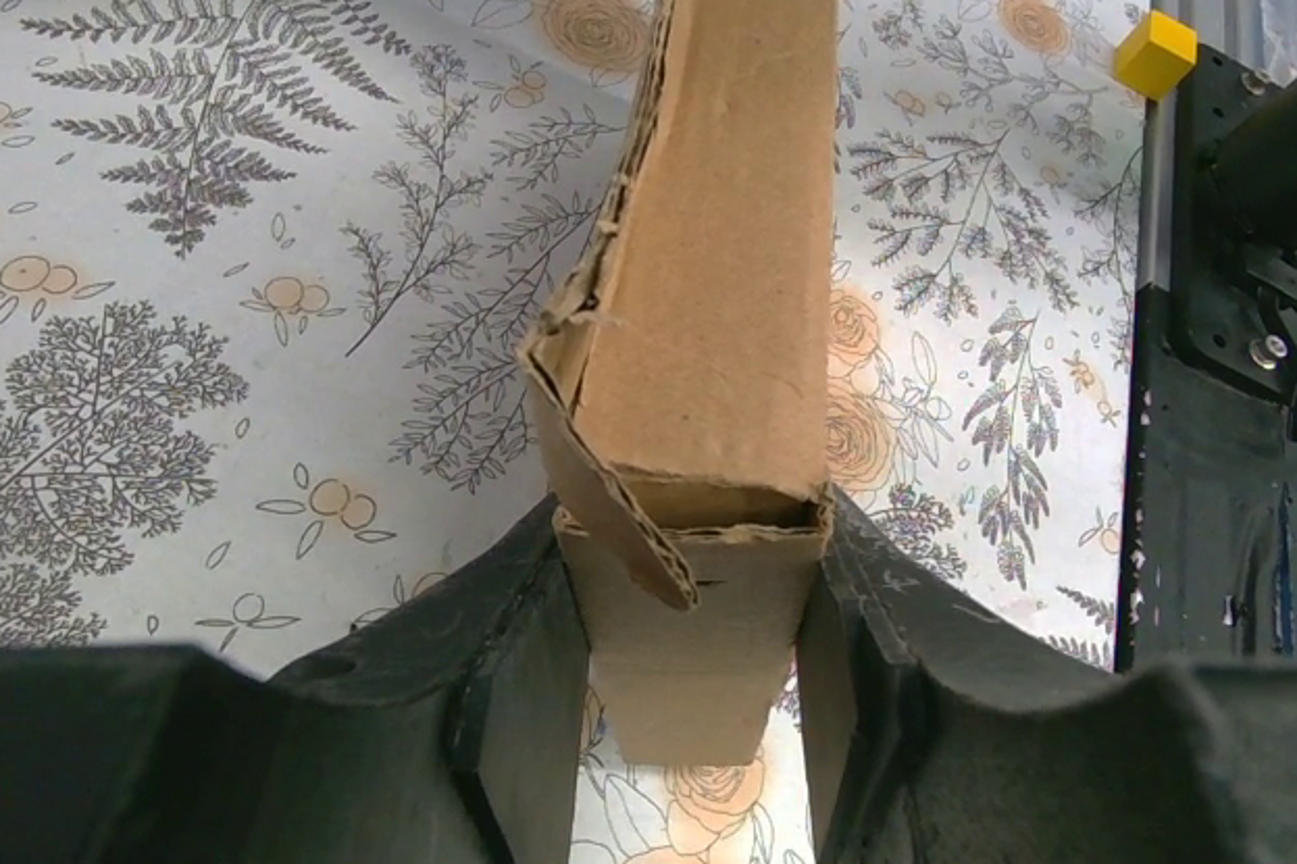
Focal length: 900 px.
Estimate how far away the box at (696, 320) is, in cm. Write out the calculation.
Physical span ≈ 3.4 cm
Edge pixels: (540, 317), (826, 323)
Apparent span = √((826 - 540)² + (323 - 317)²) = 286 px
Distance from the camera = focal length × physical span / apparent span = 900 × 3.4 / 286 = 10.7 cm
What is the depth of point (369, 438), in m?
0.234
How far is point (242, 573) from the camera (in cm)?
21.0
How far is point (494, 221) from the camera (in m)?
0.276
